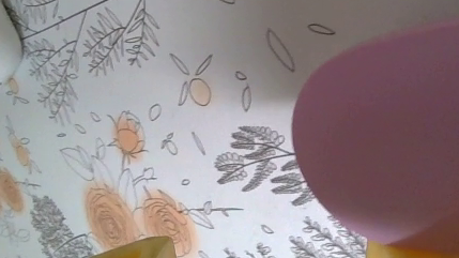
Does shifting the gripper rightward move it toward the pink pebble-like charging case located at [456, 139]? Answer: Yep
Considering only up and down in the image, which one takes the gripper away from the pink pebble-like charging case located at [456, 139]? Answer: Down
